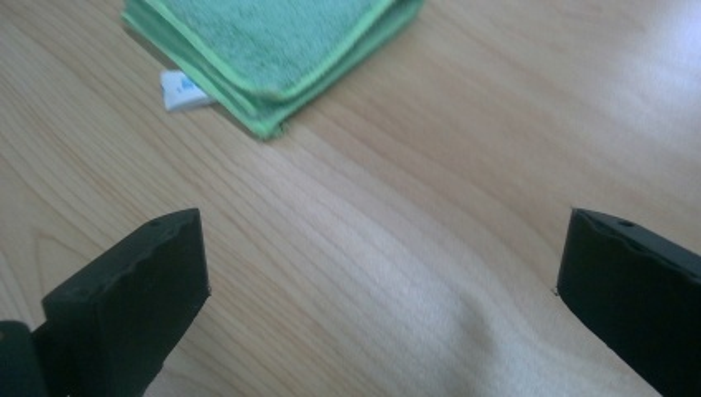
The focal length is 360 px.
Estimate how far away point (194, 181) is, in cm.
15.5
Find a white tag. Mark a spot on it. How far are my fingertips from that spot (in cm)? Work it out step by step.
Where the fingertips would meet: at (378, 219), depth ≈ 11.2 cm
White tag: at (182, 91), depth ≈ 17.1 cm
Ahead = object depth - fingertip depth = 17.1 - 11.2 = 5.9 cm
Right of the fingertips ≈ -8.9 cm
Down from the fingertips ≈ -5.7 cm
Total distance = √(ahead² + right² + down²) = √(5.9² + (-8.9)² + (-5.7)²) = 12.1 cm
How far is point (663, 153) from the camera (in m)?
0.16
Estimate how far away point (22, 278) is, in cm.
13.6
